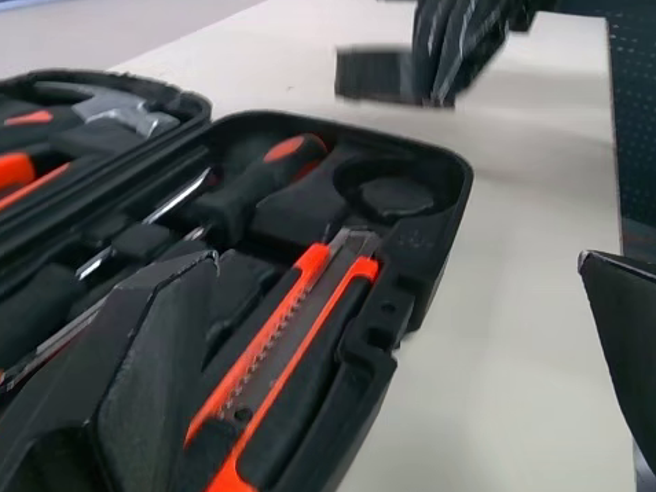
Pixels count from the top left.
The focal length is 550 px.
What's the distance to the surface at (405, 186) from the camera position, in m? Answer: 0.254 meters
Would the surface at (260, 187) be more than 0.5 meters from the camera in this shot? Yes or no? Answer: no
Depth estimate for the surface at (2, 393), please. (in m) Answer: 0.161 meters
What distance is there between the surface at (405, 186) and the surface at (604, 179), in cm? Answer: 12.4 centimeters
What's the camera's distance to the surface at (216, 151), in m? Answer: 0.274 meters
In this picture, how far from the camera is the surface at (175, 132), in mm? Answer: 267 millimeters
